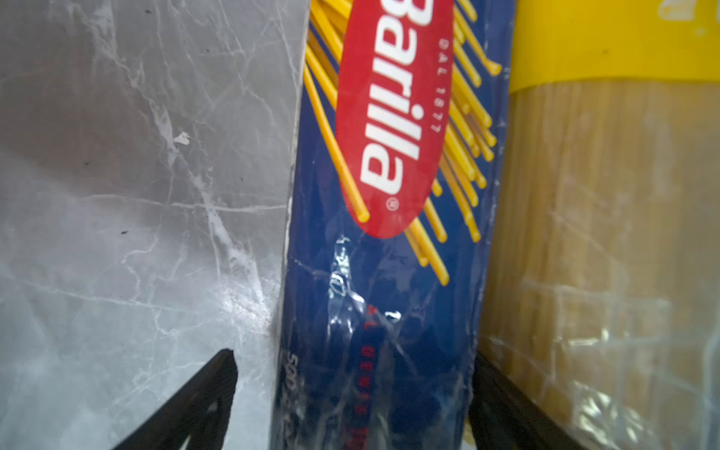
Along the gripper's pointing direction, how far is the fingertip plane from the blue-and-yellow ankara pasta package at (406,68)?
Answer:
~22 mm.
Determine whether the blue-and-yellow ankara pasta package at (406,68) is positioned to the right of the gripper in the frame. True or false?
Answer:
True.
How far do you have to raise or lower the gripper, in its own frame, to point straight at the blue-and-yellow ankara pasta package at (406,68)?
Answer:
Up by 92 mm.
